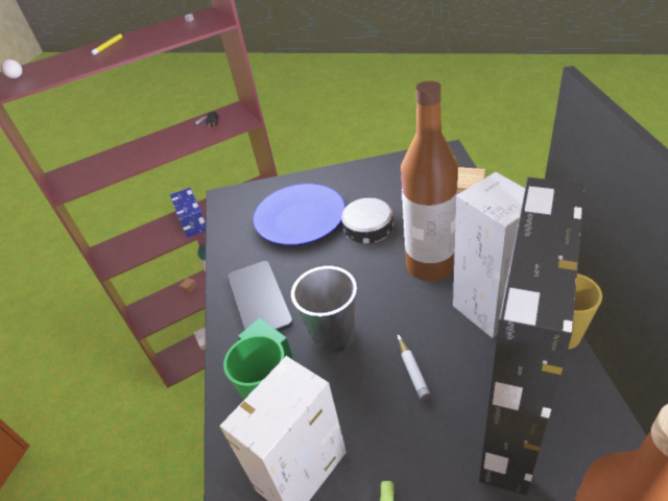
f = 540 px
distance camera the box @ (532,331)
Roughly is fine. 40 centimeters
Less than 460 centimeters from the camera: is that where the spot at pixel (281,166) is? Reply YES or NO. YES
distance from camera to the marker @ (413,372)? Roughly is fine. 70 centimeters
